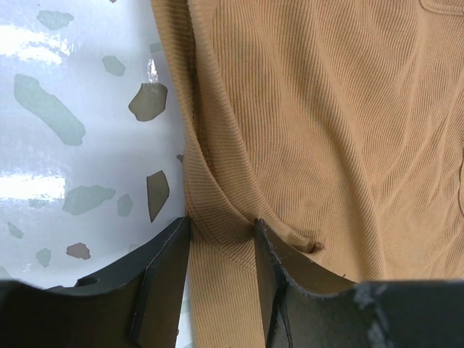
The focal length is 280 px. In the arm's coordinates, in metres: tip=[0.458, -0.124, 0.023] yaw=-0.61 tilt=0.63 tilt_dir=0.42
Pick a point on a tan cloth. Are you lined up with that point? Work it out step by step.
Tan cloth: at (322, 106)
Going straight down, the gripper lands at: (220, 222)
Gap right in the image ≈ 0.058 m
Gap up in the image ≈ 0.058 m
Image right, in the arm's axes = (cos(yaw), sin(yaw)) = (cos(-0.61), sin(-0.61)) = (0.820, -0.573)
Image up, in the arm's axes = (-sin(yaw), cos(yaw)) = (0.573, 0.820)
Move = gap right × image right + gap up × image up = 0.058 × (0.820, -0.573) + 0.058 × (0.573, 0.820) = (0.081, 0.014) m
New position = tip + move = (0.458, -0.124) + (0.081, 0.014) = (0.539, -0.110) m
Distance to move = √(0.081² + 0.014²) = 0.082 m
Lined up (within 0.02 m)? 0.082 ≥ 0.02, so no
